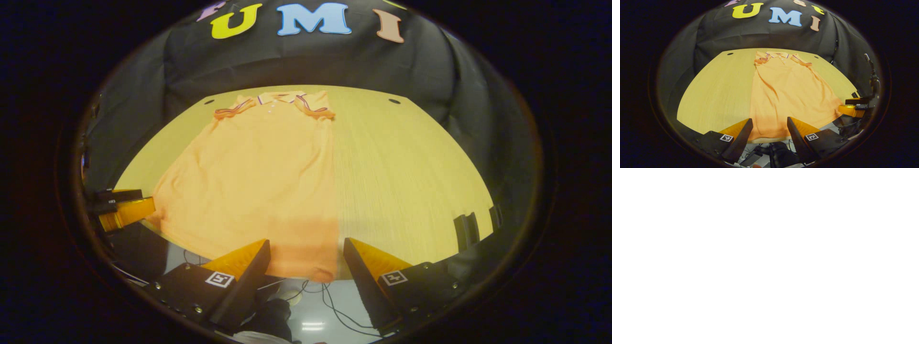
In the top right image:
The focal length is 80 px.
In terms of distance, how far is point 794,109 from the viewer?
0.226 meters

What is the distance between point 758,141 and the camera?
0.146 m

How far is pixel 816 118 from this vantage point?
7.82 inches

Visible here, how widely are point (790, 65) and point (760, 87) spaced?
10.86 inches

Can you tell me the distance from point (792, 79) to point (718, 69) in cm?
43.1

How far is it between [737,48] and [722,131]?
852mm

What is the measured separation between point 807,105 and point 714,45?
1049mm

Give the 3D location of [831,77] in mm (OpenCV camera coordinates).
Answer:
(433, -64, 391)

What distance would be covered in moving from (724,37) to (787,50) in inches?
28.71

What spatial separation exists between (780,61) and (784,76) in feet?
0.586

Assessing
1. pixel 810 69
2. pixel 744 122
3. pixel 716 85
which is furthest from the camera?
pixel 810 69

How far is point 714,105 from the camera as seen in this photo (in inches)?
8.22

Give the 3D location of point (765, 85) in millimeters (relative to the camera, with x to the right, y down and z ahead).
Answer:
(-16, -2, 296)

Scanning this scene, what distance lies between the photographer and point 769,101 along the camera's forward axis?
0.244m

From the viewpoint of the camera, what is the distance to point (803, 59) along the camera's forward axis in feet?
1.834

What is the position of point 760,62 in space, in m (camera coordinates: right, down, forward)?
(-0.054, -0.150, 0.405)

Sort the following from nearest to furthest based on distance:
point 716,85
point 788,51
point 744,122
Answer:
point 744,122, point 716,85, point 788,51

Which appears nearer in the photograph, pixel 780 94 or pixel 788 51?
pixel 780 94

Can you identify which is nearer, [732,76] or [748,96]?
[748,96]

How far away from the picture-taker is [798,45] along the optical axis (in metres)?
0.696

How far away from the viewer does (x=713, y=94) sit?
0.796ft

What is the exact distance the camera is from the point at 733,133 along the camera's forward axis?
0.080 meters

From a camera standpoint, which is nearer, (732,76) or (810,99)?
(810,99)
